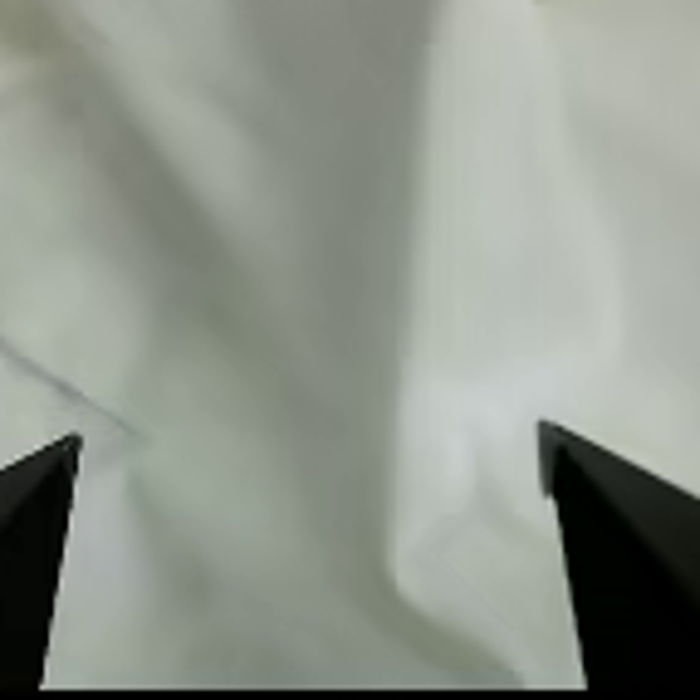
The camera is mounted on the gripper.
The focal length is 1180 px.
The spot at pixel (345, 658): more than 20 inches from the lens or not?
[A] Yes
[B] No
[B]

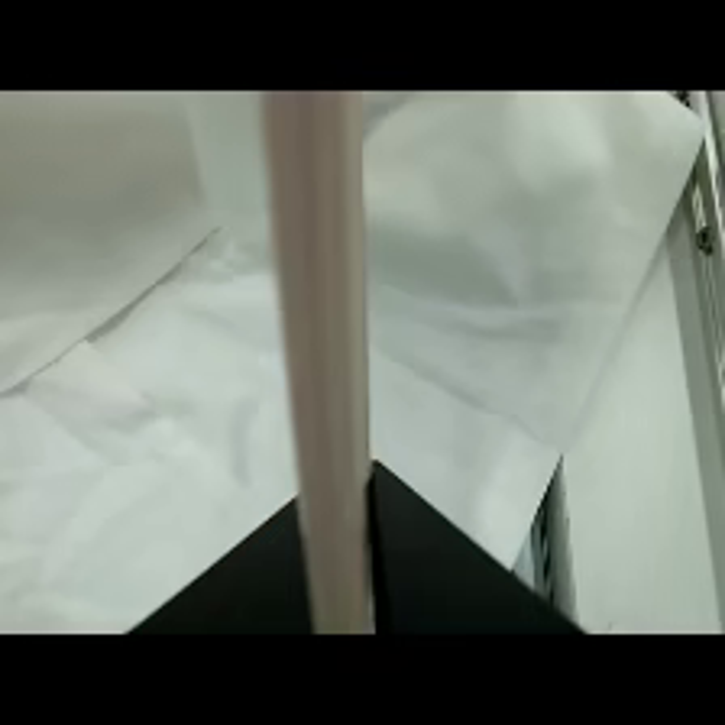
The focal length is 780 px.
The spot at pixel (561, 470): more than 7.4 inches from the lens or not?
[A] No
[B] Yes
[B]

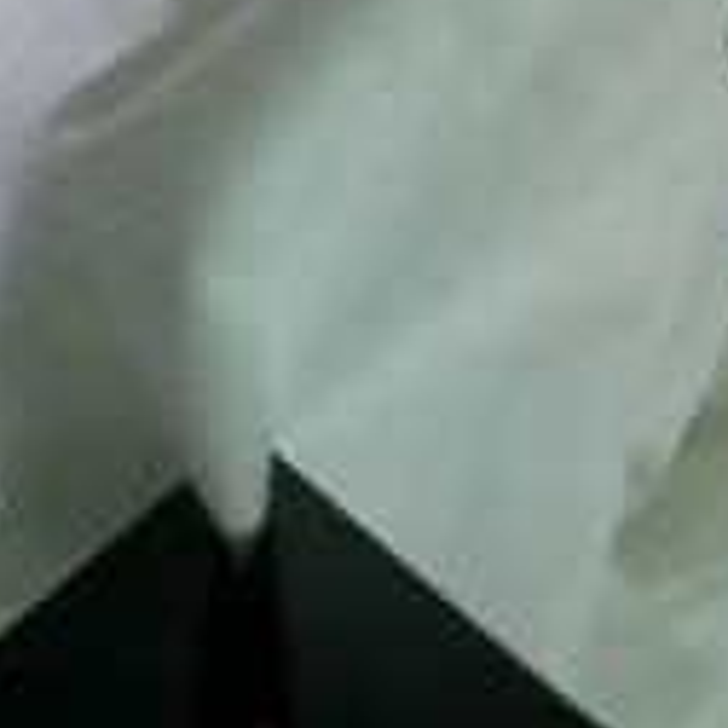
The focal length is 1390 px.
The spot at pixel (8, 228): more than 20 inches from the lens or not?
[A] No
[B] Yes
[A]

